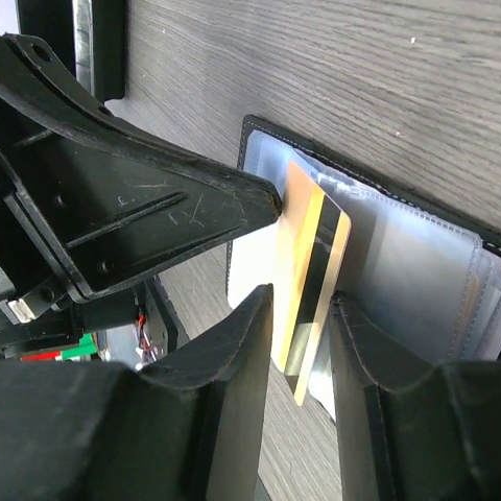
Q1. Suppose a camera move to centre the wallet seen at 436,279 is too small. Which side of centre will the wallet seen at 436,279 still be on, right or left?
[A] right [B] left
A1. [A]

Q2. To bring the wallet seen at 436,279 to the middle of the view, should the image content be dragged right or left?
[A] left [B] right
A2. [A]

